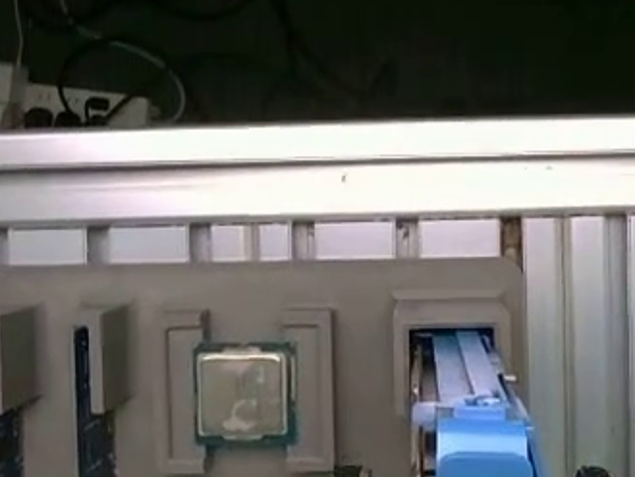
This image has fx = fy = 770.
Which one's further back, pixel (x=425, y=95) or the processor chip located at (x=242, y=392)?
(A) pixel (x=425, y=95)
(B) the processor chip located at (x=242, y=392)
Answer: A
Which one's further back, the grey holder tray located at (x=340, y=306) or pixel (x=219, y=22)?
(A) the grey holder tray located at (x=340, y=306)
(B) pixel (x=219, y=22)
Answer: B
Which one's further back, pixel (x=6, y=24) or pixel (x=139, y=275)?
(A) pixel (x=6, y=24)
(B) pixel (x=139, y=275)
Answer: A
Which one's further back, pixel (x=356, y=84) or pixel (x=265, y=392)?
(A) pixel (x=265, y=392)
(B) pixel (x=356, y=84)
Answer: B
Camera-to-pixel (x=311, y=82) range?
(A) 44.6 inches
(B) 30.1 inches
Answer: A
